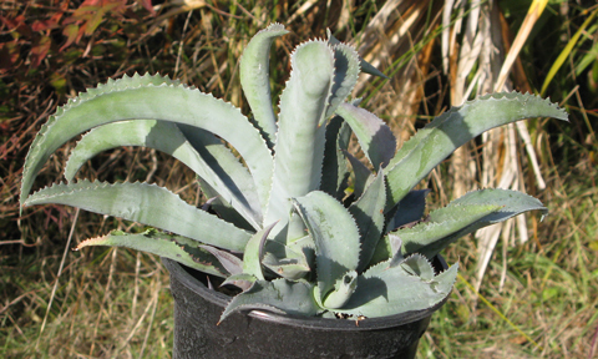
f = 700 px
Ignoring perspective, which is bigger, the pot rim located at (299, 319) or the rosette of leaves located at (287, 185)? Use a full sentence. The bigger of the two, the pot rim located at (299, 319) or the rosette of leaves located at (287, 185), is the rosette of leaves.
